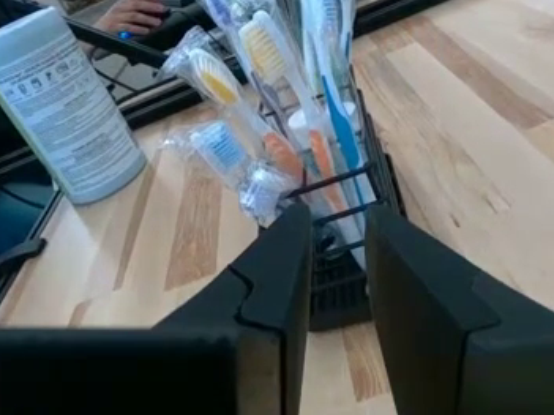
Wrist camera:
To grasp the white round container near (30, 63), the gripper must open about 10.3 cm.
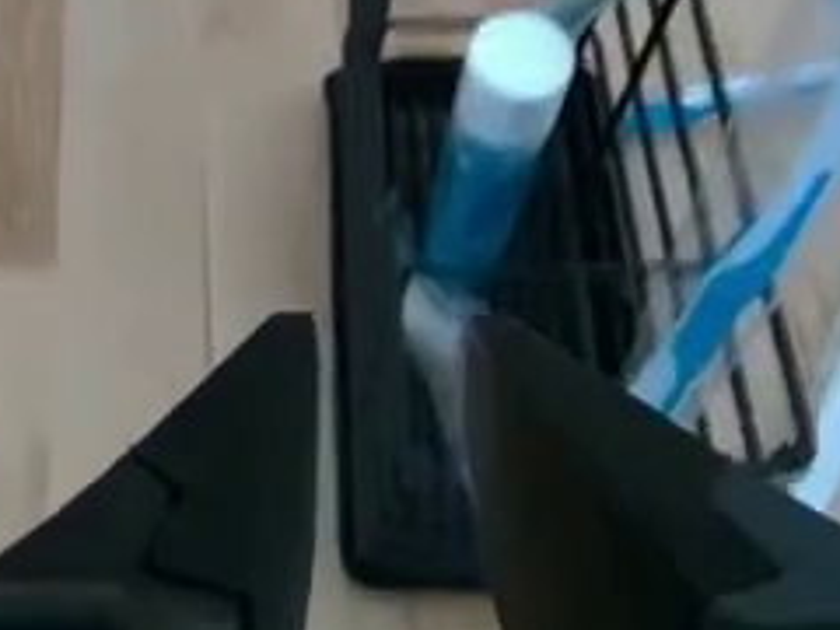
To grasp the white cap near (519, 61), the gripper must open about 2.1 cm.
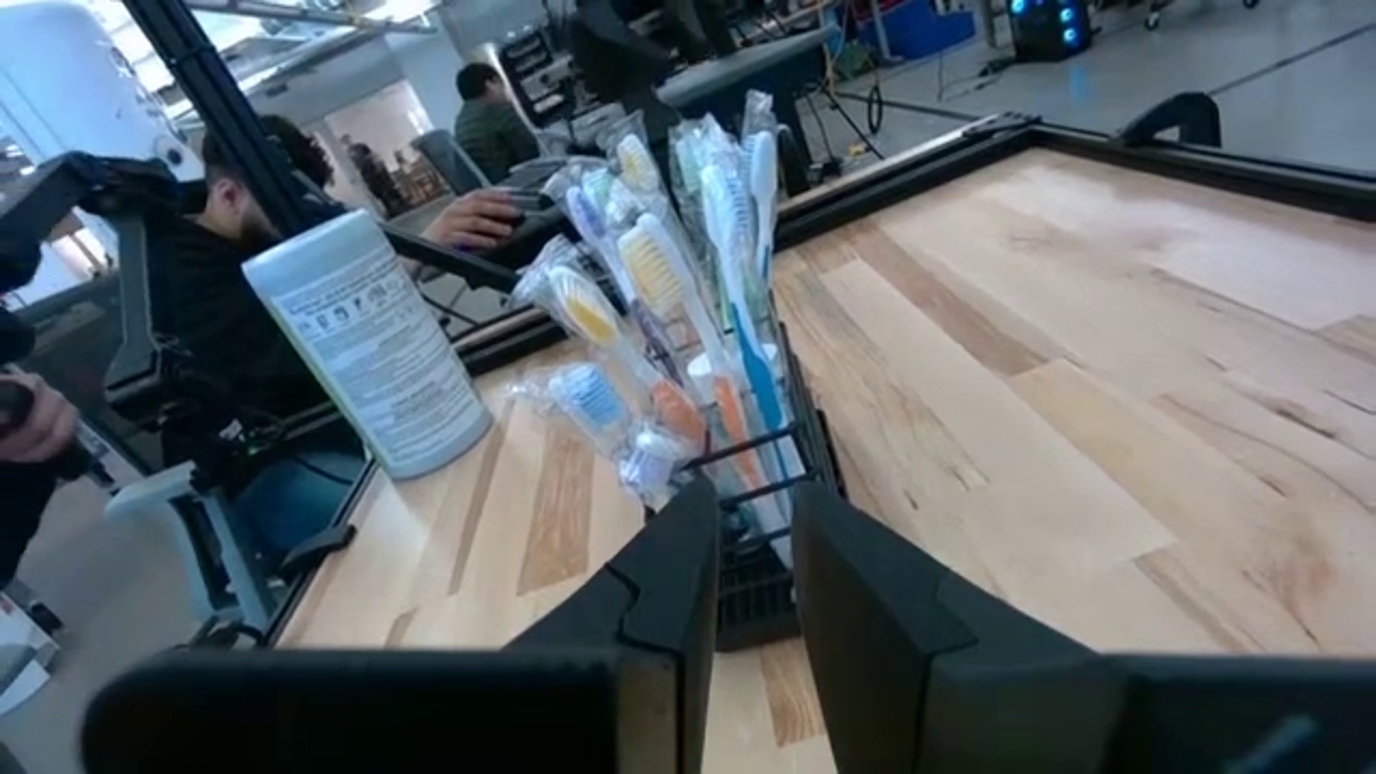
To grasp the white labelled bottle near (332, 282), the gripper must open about 10.4 cm.
